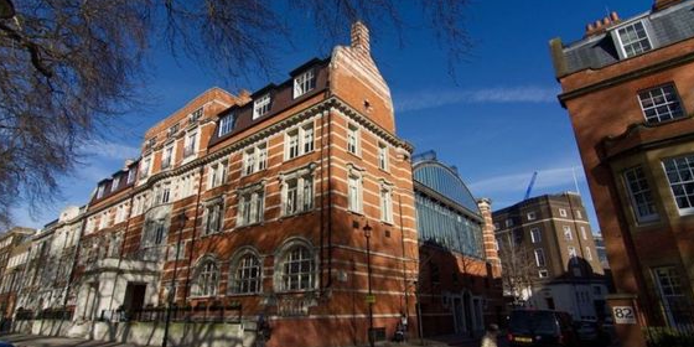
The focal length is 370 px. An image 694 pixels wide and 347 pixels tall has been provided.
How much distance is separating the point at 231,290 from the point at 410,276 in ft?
35.8

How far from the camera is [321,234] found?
18.2 meters

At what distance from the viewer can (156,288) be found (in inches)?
1032

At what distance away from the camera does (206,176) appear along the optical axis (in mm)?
26782

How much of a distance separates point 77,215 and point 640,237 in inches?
2090

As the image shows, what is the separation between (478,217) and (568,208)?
30412 mm

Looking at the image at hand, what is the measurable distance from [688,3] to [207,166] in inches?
1122

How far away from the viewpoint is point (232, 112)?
27.6 m

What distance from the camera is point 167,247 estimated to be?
1064 inches

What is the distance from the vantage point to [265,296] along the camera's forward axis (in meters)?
18.6

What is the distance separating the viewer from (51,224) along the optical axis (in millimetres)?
48504

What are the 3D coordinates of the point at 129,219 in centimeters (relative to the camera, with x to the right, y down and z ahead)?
(-1987, 424, 3307)

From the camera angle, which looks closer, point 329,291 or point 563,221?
point 329,291

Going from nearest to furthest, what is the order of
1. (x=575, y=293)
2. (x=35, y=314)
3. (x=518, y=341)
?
(x=518, y=341) < (x=35, y=314) < (x=575, y=293)

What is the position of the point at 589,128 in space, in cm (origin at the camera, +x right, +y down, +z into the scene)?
(1113, -208, 1723)

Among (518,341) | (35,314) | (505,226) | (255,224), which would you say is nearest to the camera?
(518,341)

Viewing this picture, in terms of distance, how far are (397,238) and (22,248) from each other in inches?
2472

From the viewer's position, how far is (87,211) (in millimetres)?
41170

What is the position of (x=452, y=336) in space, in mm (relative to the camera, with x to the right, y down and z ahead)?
(7089, 10953, 24881)

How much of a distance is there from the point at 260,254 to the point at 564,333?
47.3ft

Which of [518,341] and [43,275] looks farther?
[43,275]

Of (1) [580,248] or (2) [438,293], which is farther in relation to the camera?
(1) [580,248]

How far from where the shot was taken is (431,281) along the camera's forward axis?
26.7 meters
